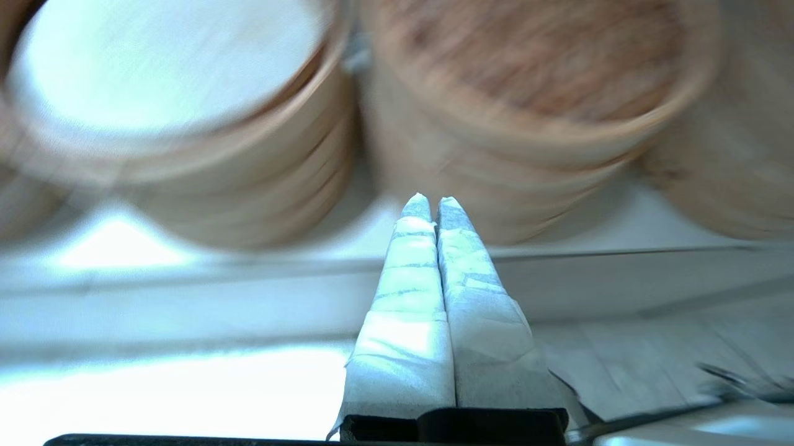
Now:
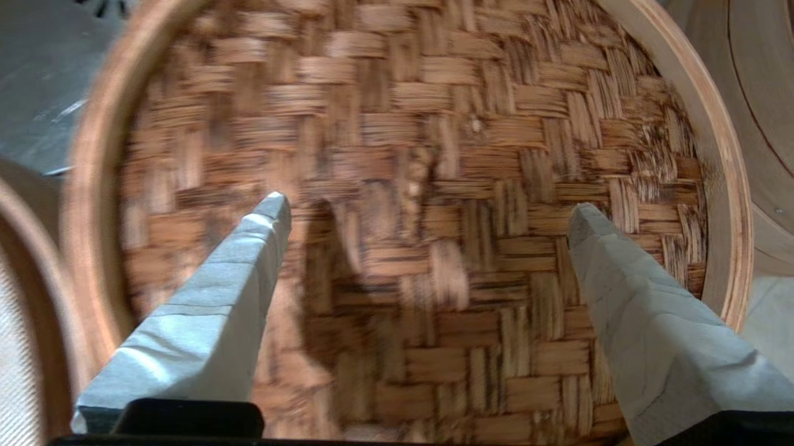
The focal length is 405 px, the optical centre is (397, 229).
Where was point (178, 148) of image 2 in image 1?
out of view
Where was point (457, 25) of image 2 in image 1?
out of view
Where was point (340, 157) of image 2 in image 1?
out of view
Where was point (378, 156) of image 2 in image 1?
out of view
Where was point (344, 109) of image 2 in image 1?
out of view
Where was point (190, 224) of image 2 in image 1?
out of view
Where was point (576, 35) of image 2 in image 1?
out of view
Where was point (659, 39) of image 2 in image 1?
out of view
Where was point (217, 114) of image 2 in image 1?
out of view
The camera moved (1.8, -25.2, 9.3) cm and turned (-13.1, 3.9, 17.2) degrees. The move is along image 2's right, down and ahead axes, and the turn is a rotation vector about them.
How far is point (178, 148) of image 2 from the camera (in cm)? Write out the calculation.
In image 1: out of view, so can't triangulate
Estimated depth ≈ 16.0 cm
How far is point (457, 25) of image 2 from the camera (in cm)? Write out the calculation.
In image 1: out of view, so can't triangulate
Estimated depth ≈ 17.1 cm
